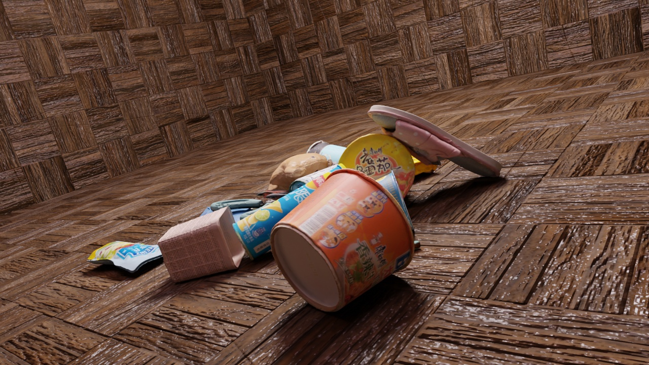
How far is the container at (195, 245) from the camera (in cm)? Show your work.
Edge pixels: (163, 262), (238, 236)
Physical size parallel to the image plane: about 13.1 cm
Apparent size = sqrt((238 - 163)^2 + (262 - 236)^2) = 79 px
Focal length: about 470 px
Distance from the camera = focal length * physical size / apparent size = 470 * 13.1 / 79 = 77.9 cm
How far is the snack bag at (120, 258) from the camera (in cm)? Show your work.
Edge pixels: (92, 251), (159, 258)
Physical size parallel to the image plane: about 13.3 cm
Apparent size = sqrt((159 - 92)^2 + (258 - 251)^2) = 67 px
Distance from the camera = focal length * physical size / apparent size = 470 * 13.3 / 67 = 93.3 cm
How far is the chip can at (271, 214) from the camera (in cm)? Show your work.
Edge pixels: (234, 231), (342, 167)
Physical size parallel to the image plane: about 21.0 cm
Apparent size = sqrt((342 - 234)^2 + (231 - 167)^2) = 126 px
Distance from the camera = focal length * physical size / apparent size = 470 * 21.0 / 126 = 78.3 cm
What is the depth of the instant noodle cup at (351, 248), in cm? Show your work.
Edge pixels: (293, 288), (393, 196)
Physical size parallel to the image plane: about 16.3 cm
Apparent size = sqrt((393 - 293)^2 + (288 - 196)^2) = 136 px
Distance from the camera = focal length * physical size / apparent size = 470 * 16.3 / 136 = 56.3 cm
